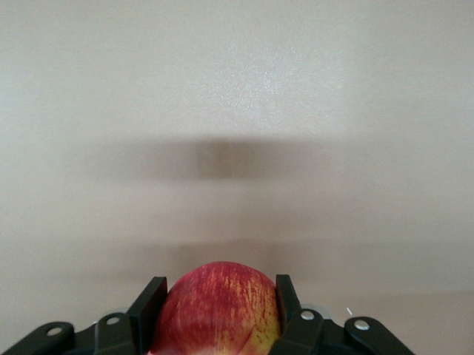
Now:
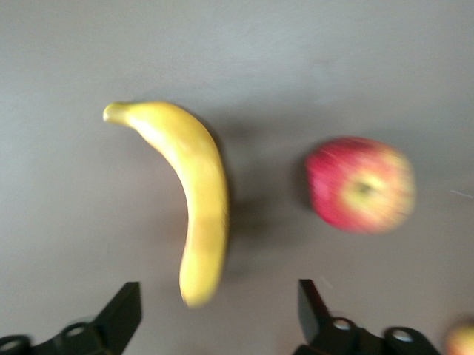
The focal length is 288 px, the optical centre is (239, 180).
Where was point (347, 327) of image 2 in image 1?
on the gripper
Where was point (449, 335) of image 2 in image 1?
out of view
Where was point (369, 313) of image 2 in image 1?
out of view
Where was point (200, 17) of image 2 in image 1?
[80, 62]
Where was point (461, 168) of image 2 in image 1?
[349, 284]
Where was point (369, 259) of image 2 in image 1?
out of view
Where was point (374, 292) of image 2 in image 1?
out of view
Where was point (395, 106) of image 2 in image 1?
[285, 203]
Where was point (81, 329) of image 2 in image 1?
on the gripper
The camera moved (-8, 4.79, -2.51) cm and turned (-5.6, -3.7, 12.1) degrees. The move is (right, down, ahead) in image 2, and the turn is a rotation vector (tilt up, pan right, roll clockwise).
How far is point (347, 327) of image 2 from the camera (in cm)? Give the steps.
Match in image 1: it moves with the camera, so can't triangulate
Depth: about 10.4 cm
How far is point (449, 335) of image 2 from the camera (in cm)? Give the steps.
Match in image 1: out of view, so can't triangulate
Depth: about 29.9 cm
